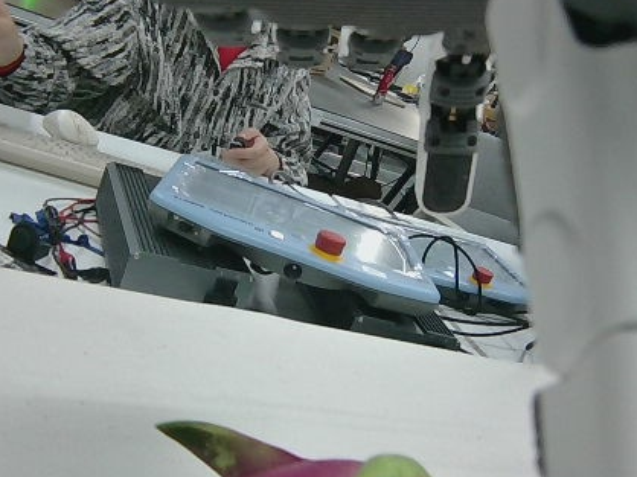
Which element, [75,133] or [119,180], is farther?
[75,133]

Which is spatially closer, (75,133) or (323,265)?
(323,265)

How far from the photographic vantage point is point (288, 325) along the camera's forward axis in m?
0.523

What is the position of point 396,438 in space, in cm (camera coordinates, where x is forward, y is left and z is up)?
(44.4, -4.8, -12.3)

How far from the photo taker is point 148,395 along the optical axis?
38.2 cm

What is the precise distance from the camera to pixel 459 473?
1.427 feet

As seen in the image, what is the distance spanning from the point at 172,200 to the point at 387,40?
1.792 feet

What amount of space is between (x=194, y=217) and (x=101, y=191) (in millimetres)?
178

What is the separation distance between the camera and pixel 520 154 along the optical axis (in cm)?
9.4

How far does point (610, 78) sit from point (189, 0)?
0.223ft

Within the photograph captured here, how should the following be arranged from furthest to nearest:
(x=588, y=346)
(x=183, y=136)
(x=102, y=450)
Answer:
(x=183, y=136)
(x=102, y=450)
(x=588, y=346)

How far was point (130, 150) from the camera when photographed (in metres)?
1.091

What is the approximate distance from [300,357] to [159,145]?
92.1 centimetres

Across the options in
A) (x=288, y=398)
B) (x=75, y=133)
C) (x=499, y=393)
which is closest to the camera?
(x=288, y=398)

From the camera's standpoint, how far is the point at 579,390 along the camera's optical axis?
8.9cm

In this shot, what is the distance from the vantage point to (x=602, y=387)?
86 millimetres

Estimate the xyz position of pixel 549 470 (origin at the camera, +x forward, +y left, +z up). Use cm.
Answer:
(9.6, -3.0, -3.1)

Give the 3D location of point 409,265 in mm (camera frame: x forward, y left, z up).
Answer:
(763, -97, -29)

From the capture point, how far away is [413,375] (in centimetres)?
52.8

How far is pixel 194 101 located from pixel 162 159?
0.224m

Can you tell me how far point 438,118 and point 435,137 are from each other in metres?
0.012

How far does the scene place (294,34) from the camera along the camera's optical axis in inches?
7.65

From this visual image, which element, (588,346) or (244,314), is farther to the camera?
(244,314)
